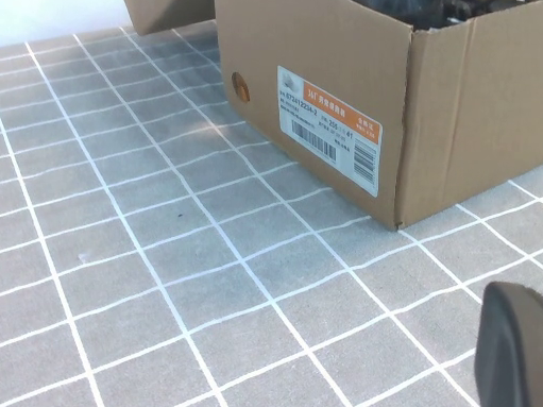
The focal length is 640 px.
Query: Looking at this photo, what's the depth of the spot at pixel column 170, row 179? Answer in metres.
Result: about 0.449m
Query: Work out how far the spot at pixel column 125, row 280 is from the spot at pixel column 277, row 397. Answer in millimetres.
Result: about 119mm
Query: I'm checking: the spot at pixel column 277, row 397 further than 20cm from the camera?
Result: yes
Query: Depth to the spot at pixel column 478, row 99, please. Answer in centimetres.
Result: about 36.3cm
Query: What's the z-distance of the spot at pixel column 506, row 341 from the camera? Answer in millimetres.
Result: about 95mm
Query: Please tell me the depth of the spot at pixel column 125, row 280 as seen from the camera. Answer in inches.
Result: about 14.4in
